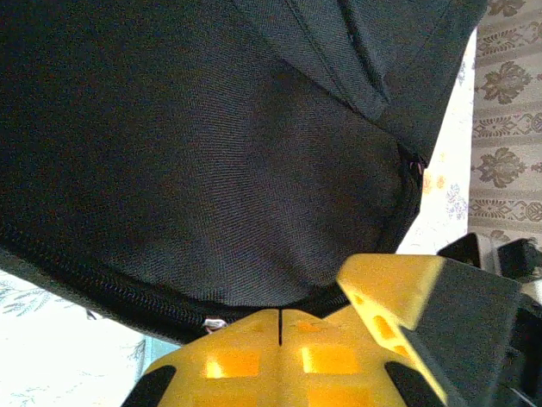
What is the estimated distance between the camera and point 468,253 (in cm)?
20.0

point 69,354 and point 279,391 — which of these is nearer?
point 279,391

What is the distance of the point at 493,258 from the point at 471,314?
0.280ft

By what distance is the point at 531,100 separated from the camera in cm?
52.3

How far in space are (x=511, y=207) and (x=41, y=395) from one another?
0.654m

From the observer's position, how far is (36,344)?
21.9 centimetres

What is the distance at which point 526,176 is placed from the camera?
53.2 cm

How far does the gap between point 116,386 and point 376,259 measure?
224 millimetres

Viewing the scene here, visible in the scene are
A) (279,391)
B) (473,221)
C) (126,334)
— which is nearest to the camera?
(279,391)

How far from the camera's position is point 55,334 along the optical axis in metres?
0.225

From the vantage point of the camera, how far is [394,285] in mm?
127

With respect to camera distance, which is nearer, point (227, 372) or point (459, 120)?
point (227, 372)

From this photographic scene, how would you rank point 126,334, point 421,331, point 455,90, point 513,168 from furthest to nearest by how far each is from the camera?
point 513,168, point 455,90, point 126,334, point 421,331

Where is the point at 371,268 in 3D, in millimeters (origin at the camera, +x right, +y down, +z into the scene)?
(42, 27, 139)

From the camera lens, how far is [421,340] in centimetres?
11.3

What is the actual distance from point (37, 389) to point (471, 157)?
2.212 ft

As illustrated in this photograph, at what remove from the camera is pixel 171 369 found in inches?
2.49

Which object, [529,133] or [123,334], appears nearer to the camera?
[123,334]

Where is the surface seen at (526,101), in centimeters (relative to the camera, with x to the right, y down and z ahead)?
(40.8, -16.3, 52.8)

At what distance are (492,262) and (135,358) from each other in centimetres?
25.3

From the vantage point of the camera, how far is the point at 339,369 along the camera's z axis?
0.073m

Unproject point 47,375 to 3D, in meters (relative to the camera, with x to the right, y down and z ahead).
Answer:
(-0.149, 0.115, 0.224)

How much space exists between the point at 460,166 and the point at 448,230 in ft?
0.339
